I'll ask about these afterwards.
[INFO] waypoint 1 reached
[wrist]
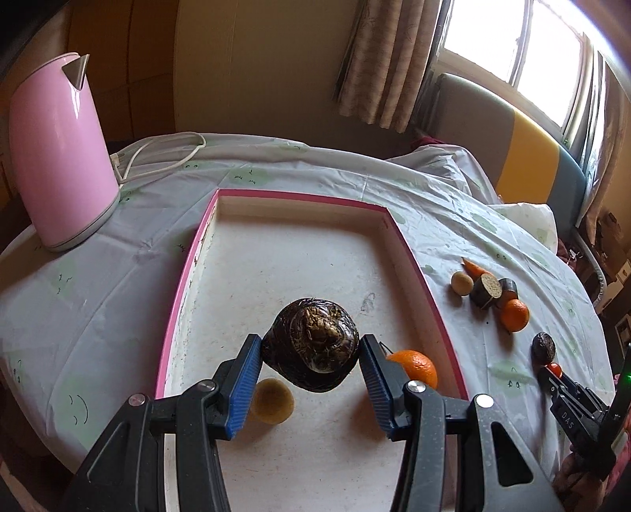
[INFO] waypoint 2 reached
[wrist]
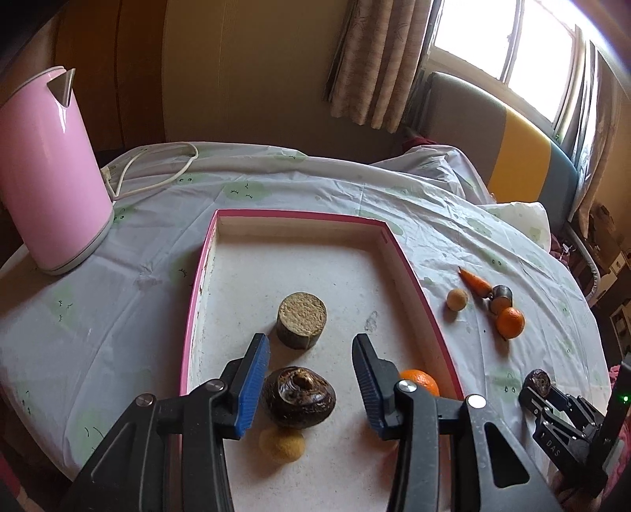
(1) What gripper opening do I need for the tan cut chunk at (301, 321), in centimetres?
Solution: 3.4
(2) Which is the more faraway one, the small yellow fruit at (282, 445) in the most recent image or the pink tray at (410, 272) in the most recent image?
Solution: pink tray
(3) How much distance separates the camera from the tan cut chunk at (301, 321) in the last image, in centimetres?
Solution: 16.6
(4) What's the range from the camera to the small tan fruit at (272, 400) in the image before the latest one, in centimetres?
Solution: 11.8
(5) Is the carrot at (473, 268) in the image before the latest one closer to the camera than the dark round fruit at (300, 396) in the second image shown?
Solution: no
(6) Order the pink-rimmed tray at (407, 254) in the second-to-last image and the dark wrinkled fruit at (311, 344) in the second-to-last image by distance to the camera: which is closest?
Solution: dark wrinkled fruit
